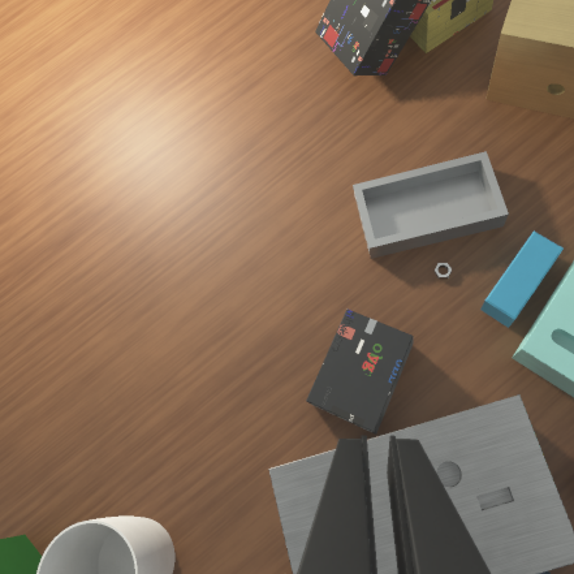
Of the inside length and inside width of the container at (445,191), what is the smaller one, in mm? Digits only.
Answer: 48
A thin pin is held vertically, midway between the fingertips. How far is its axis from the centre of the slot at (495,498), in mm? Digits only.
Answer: 68
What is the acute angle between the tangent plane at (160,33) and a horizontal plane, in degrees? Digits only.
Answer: 0
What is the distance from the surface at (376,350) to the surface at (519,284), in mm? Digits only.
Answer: 126
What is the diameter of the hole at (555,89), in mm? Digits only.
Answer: 15
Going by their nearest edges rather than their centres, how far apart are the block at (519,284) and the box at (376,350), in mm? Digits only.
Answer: 64
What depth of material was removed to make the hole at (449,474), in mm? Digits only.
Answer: 11
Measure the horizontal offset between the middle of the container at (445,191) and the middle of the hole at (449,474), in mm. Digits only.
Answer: 222
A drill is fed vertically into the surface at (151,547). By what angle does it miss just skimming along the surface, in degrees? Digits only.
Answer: 2
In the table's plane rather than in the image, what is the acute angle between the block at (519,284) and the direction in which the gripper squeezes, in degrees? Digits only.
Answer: 53
